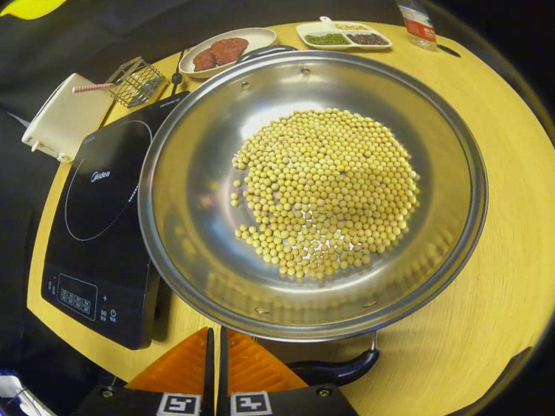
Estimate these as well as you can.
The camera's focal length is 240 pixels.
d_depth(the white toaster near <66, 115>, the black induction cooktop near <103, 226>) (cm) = 9
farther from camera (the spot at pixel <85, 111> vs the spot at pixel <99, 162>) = spot at pixel <85, 111>
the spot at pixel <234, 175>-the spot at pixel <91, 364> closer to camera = spot at pixel <234, 175>
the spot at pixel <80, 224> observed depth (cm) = 24
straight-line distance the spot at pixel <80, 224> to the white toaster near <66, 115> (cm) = 32
